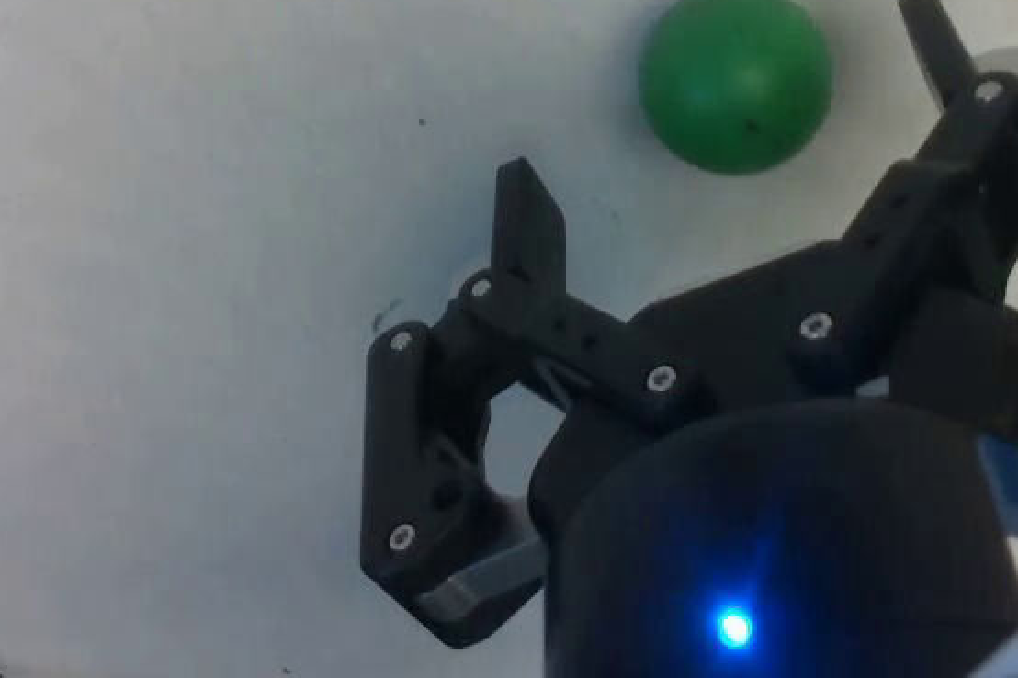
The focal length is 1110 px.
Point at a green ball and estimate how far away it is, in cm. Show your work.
Pixel: (735, 76)
Opposite edges: (638, 77), (831, 77)
Apparent span = 831 − 638 = 193 px
Physical span ≈ 4.3 cm
Distance from the camera = focal length × physical span / apparent span = 1110 × 4.3 / 193 = 24.7 cm
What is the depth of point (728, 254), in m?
0.320
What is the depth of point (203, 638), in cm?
45.6
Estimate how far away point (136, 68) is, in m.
0.281
